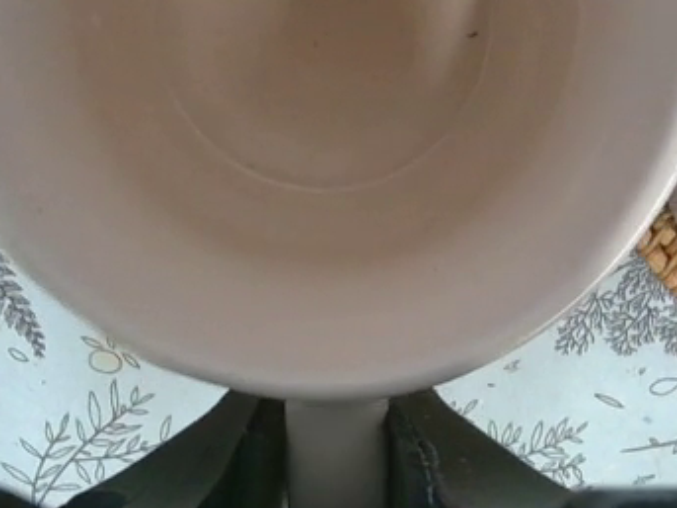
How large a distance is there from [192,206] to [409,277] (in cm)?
3.6

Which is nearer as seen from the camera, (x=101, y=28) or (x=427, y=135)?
(x=101, y=28)

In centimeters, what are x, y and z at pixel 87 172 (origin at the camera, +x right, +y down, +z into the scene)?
(-3.2, -1.0, 10.0)

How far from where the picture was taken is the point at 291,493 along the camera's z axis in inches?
4.37

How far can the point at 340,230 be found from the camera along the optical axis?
0.392 feet

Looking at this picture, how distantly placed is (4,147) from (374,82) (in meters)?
0.073

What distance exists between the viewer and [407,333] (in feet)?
0.305

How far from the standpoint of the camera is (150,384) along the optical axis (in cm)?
19.8

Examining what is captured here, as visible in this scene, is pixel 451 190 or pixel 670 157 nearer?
pixel 670 157

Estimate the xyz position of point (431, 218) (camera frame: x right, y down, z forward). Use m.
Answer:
(0.014, -0.005, 0.114)

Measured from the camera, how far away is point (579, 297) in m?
0.086

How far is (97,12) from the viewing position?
0.111 meters

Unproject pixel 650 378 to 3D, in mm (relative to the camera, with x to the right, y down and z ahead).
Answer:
(81, 32, 200)

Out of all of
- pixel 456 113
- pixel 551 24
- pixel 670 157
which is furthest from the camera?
pixel 456 113

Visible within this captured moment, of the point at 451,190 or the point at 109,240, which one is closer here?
the point at 109,240

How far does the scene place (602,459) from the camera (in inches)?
8.13

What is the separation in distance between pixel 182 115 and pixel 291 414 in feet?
0.183

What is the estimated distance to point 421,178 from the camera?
128 millimetres

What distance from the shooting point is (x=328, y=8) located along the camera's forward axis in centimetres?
14.0

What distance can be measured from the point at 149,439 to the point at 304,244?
0.109 m

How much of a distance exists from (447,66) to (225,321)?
0.068 m

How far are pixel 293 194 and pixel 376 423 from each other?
4.3 centimetres

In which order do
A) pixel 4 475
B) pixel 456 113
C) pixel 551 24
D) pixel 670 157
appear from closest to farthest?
pixel 670 157
pixel 551 24
pixel 456 113
pixel 4 475
